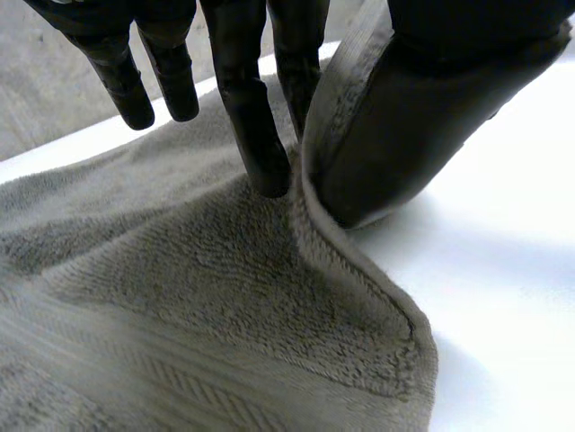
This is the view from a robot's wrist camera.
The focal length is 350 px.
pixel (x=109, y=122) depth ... 0.651 metres
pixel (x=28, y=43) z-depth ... 0.571 metres
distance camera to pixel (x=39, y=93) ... 0.594 metres
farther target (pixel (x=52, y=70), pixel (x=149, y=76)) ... pixel (x=149, y=76)
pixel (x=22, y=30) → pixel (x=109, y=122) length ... 0.180 metres
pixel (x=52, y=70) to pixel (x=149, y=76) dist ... 0.174 metres
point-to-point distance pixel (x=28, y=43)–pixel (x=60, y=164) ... 0.249 metres
